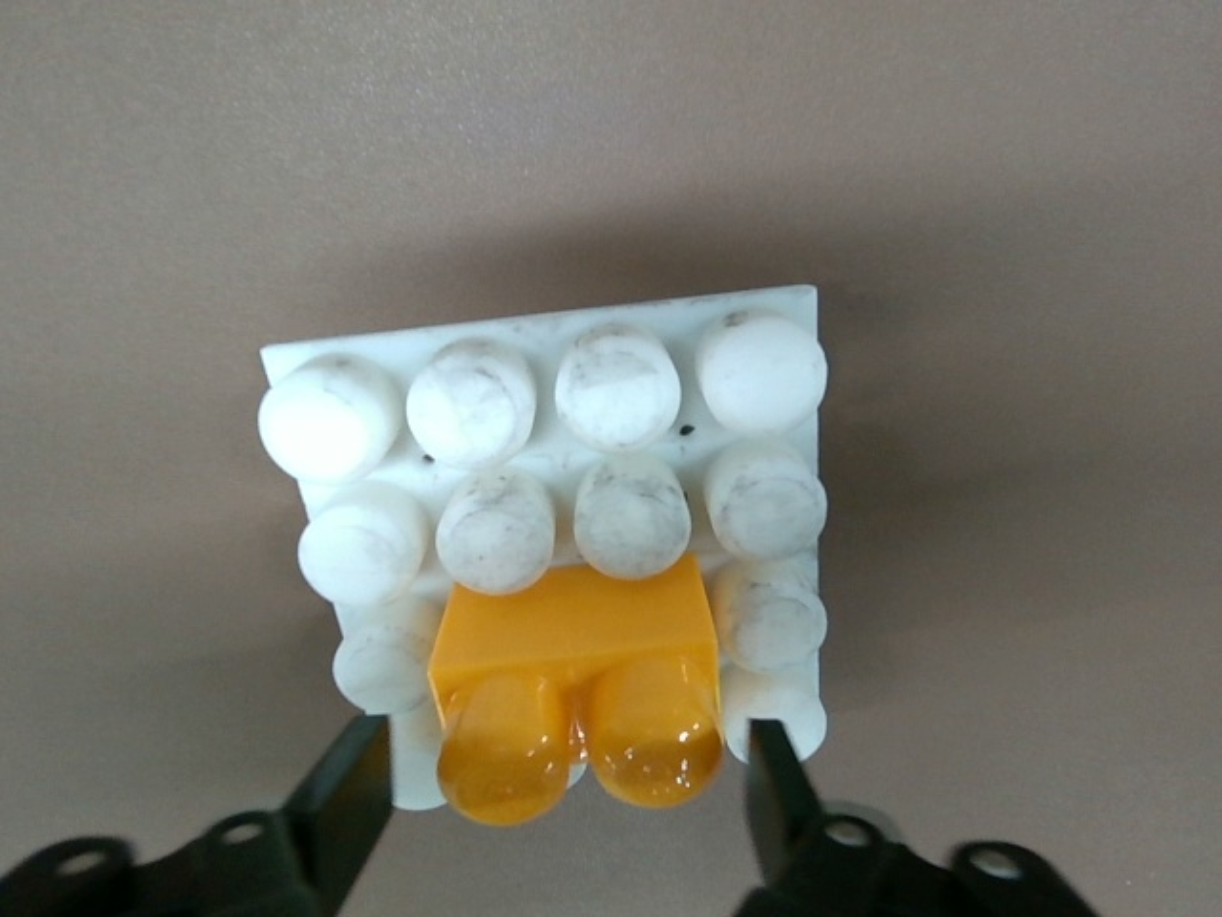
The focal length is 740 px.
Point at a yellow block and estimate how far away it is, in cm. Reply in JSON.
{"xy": [583, 667], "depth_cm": 15.6}
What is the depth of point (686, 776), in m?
0.146
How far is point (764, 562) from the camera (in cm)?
18.4
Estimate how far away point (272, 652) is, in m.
0.207
